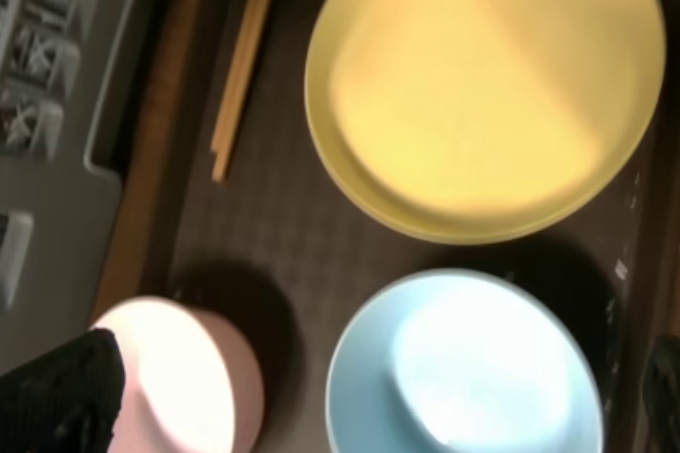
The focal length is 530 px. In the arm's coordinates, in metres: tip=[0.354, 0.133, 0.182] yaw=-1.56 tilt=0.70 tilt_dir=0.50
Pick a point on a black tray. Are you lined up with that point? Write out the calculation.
Black tray: at (285, 257)
Where the gripper would land if lowered straight down: (512, 317)
Gap right in the picture ≈ -0.135 m
Gap up in the picture ≈ 0.030 m
Picture right, in the arm's axes = (cos(yaw), sin(yaw)) = (cos(-1.56), sin(-1.56)) = (0.011, -1.000)
Picture up, in the arm's axes = (-sin(yaw), cos(yaw)) = (1.000, 0.011)
Move = gap right × picture right + gap up × picture up = -0.135 × (0.011, -1.000) + 0.030 × (1.000, 0.011) = (0.029, 0.135) m
Goal = tip + move = (0.354, 0.133) + (0.029, 0.135) = (0.383, 0.268) m
Distance to move = √(0.029² + 0.135²) = 0.138 m
Lined up (within 0.02 m)? 0.138 ≥ 0.02, so no
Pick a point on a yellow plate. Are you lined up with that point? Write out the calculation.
Yellow plate: at (484, 74)
Where the gripper would land if lowered straight down: (512, 317)
Gap right in the picture ≈ -0.012 m
Gap up in the picture ≈ 0.127 m
Picture right, in the arm's axes = (cos(yaw), sin(yaw)) = (cos(-1.56), sin(-1.56)) = (0.011, -1.000)
Picture up, in the arm's axes = (-sin(yaw), cos(yaw)) = (1.000, 0.011)
Move = gap right × picture right + gap up × picture up = -0.012 × (0.011, -1.000) + 0.127 × (1.000, 0.011) = (0.127, 0.013) m
Goal = tip + move = (0.354, 0.133) + (0.127, 0.013) = (0.481, 0.146) m
Distance to move = √(0.127² + 0.013²) = 0.128 m
Lined up (within 0.02 m)? 0.128 ≥ 0.02, so no
